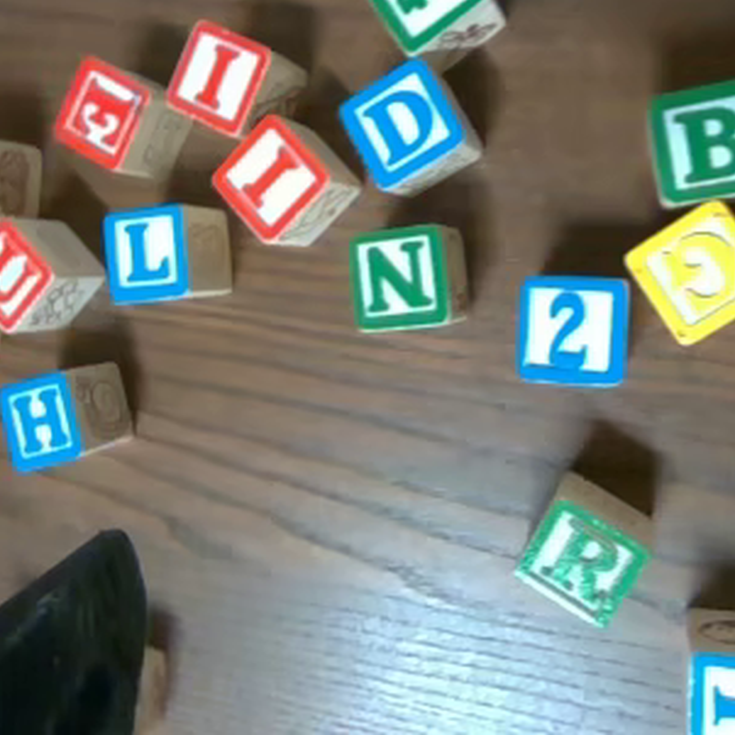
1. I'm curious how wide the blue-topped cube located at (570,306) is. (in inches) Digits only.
1.2
